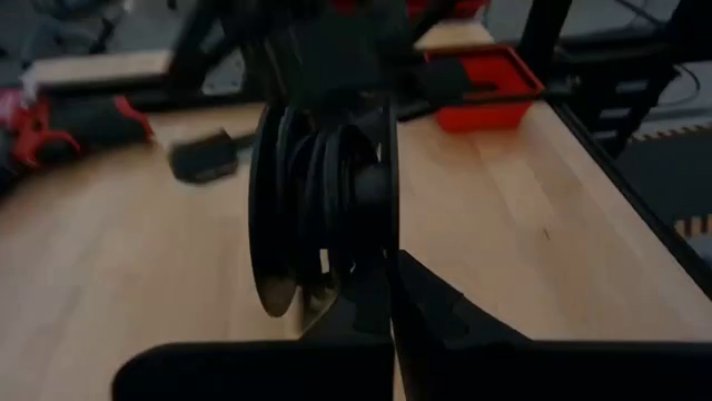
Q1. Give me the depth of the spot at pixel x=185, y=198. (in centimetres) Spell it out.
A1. thirty-seven centimetres

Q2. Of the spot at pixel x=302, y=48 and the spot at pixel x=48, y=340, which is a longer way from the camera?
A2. the spot at pixel x=48, y=340

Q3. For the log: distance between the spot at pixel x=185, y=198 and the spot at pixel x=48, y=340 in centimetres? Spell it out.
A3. sixteen centimetres

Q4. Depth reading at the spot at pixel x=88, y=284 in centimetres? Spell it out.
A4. thirty-one centimetres

